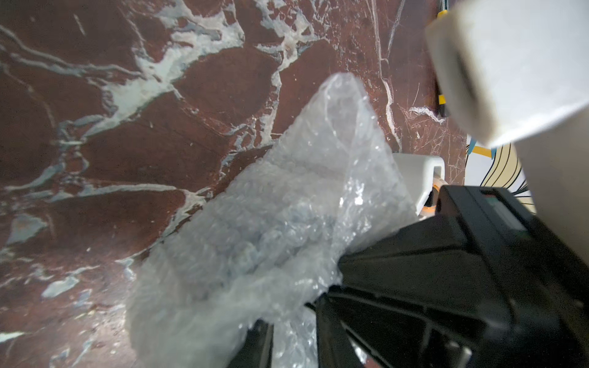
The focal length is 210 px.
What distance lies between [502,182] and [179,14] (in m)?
0.647

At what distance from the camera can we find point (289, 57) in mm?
170

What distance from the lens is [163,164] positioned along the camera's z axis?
0.415ft

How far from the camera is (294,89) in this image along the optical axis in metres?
0.177

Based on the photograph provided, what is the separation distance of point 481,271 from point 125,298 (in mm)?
173

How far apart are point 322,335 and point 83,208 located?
0.131m

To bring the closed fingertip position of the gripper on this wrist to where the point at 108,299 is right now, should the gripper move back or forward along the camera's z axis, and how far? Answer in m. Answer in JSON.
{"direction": "forward", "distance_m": 0.022}

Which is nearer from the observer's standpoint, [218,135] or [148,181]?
[148,181]

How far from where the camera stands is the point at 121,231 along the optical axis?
0.118 meters

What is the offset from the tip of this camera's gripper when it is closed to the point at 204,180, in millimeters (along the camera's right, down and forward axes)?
(-61, -53, 46)

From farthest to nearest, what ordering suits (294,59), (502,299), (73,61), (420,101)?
(420,101) > (294,59) > (73,61) > (502,299)

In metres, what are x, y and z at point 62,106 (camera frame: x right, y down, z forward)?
(-0.112, -0.035, 0.100)

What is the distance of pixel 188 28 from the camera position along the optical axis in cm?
12.7

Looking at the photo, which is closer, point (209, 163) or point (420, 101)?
point (209, 163)

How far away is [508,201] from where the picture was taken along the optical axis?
9.5 centimetres

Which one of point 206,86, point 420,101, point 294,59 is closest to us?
point 206,86

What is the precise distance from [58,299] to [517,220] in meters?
0.219

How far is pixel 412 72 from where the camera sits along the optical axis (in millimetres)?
286

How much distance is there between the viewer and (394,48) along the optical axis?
255 millimetres

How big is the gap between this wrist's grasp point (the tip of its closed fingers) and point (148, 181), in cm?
10.4

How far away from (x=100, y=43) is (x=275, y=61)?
106mm

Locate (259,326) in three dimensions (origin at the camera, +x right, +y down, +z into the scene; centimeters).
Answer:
(-1.2, 4.7, 7.2)

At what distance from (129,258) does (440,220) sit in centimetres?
16.6

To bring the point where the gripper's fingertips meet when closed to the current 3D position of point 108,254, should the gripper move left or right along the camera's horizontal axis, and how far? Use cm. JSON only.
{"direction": "left", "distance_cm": 10.4}

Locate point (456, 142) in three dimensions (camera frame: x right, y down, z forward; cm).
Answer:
(32.3, -7.7, 40.9)

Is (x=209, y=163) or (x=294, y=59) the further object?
(x=294, y=59)

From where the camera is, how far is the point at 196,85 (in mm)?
133
